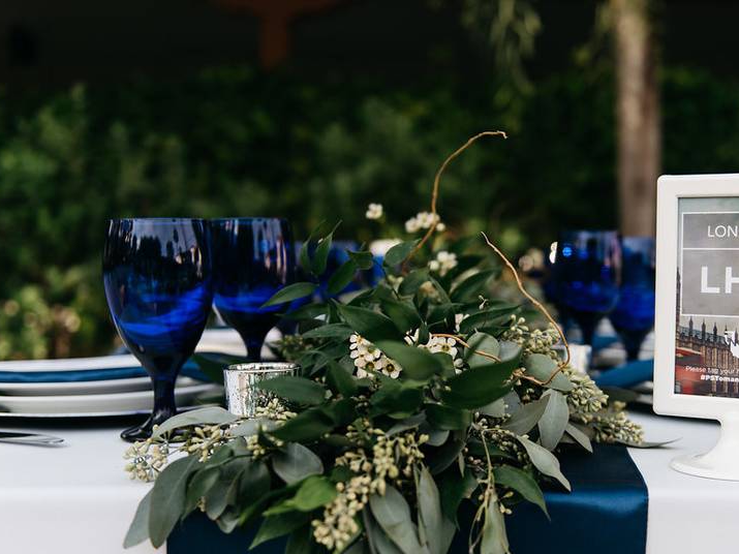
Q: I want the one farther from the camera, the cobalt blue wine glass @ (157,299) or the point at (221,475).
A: The cobalt blue wine glass @ (157,299) is the more distant one.
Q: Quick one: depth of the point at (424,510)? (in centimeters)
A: Around 85.6 cm.
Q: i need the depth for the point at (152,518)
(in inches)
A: Maybe 34.2 in.
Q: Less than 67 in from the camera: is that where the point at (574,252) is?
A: Yes.
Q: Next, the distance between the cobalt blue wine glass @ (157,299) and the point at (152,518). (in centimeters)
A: Around 22.7 cm, point to point.
